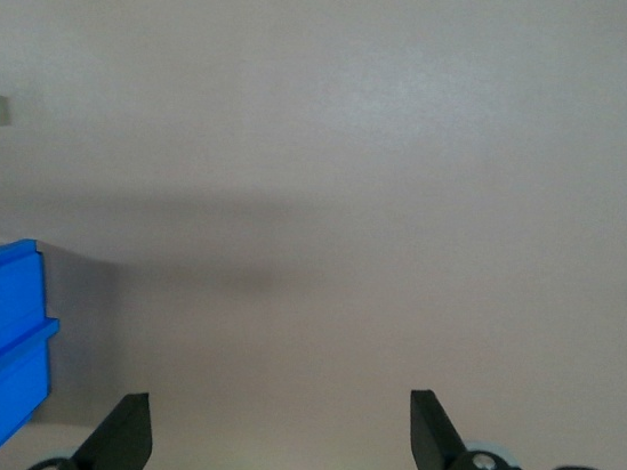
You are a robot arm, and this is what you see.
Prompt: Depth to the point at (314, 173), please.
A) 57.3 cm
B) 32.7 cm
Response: A) 57.3 cm

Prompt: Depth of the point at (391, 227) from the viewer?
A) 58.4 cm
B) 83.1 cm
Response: A) 58.4 cm

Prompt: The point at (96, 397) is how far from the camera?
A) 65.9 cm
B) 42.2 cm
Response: A) 65.9 cm

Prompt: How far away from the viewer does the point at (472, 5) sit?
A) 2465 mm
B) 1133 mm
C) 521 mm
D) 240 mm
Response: C) 521 mm

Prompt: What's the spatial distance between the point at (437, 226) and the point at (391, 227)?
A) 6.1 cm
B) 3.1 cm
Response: A) 6.1 cm

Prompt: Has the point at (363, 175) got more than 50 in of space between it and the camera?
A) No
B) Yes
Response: A) No

